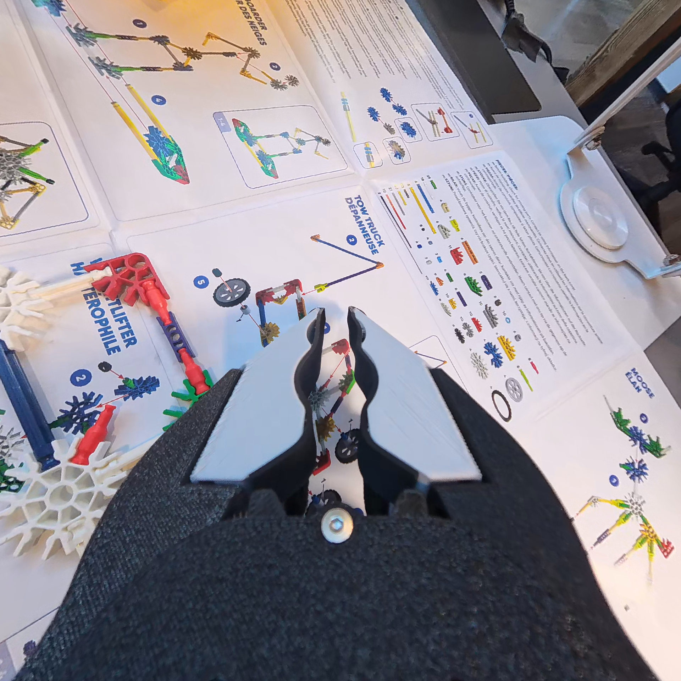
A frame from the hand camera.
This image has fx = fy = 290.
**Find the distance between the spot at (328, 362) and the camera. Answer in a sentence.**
The camera is 0.15 m from the spot at (328, 362).

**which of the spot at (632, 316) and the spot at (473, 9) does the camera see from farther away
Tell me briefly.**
The spot at (473, 9).

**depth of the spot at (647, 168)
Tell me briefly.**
Approximately 1.88 m.

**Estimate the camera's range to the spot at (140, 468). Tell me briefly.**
Roughly 0.06 m.

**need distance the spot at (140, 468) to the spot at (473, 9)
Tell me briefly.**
Somewhere around 0.47 m.

